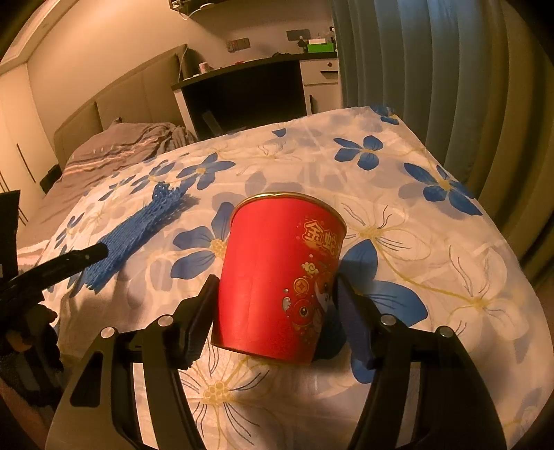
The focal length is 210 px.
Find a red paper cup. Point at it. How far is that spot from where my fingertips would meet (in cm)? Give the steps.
Where the fingertips would meet: pixel (277, 285), depth ≈ 12.9 cm
Red paper cup: pixel (280, 277), depth ≈ 9.4 cm
Ahead = object depth - fingertip depth = 9.4 - 12.9 = -3.5 cm
Right of the fingertips ≈ 0.1 cm
Down from the fingertips ≈ -1.4 cm
Straight-line distance = √(ahead² + right² + down²) = √((-3.5)² + 0.1² + (-1.4)²) = 3.8 cm
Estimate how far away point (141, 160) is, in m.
0.89
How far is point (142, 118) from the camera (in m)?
1.20
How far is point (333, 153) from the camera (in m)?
0.28
